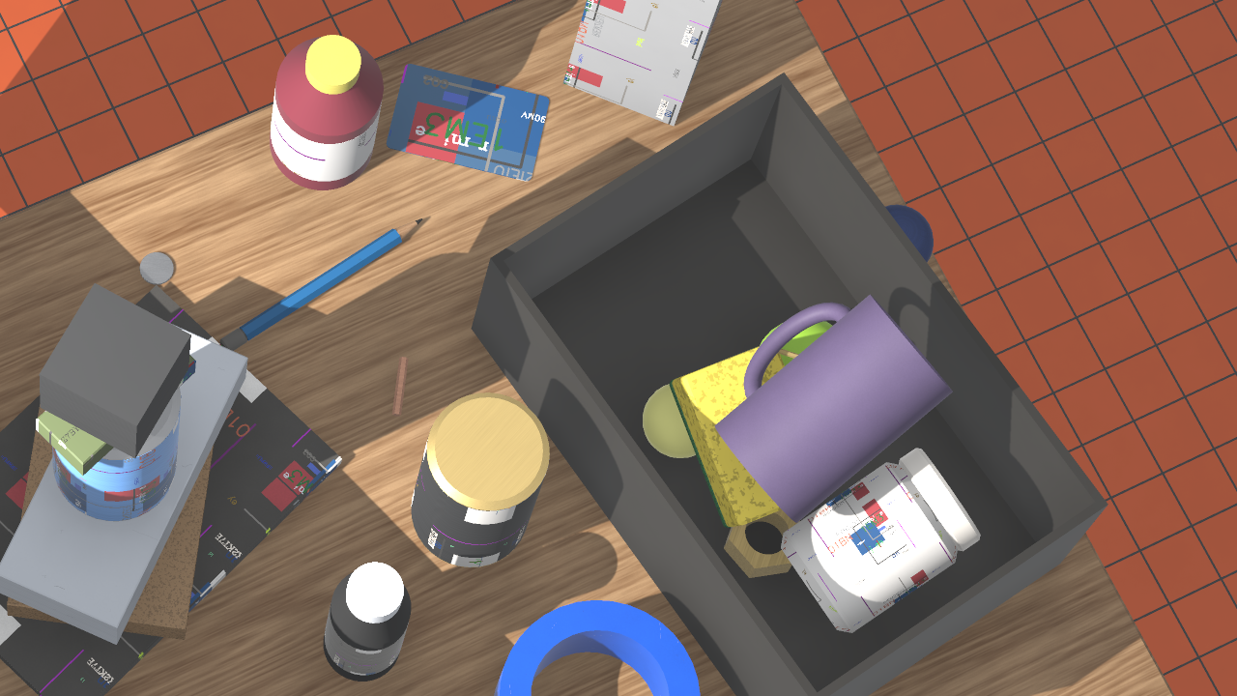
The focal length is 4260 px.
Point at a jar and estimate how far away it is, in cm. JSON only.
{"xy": [879, 540], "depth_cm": 231.8}
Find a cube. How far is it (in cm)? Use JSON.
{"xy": [114, 370], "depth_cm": 210.8}
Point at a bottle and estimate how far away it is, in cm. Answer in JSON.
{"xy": [326, 112], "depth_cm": 234.7}
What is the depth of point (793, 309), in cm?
244.6
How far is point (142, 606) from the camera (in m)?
2.31
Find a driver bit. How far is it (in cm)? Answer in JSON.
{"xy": [400, 386], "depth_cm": 240.1}
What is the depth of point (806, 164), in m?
2.40
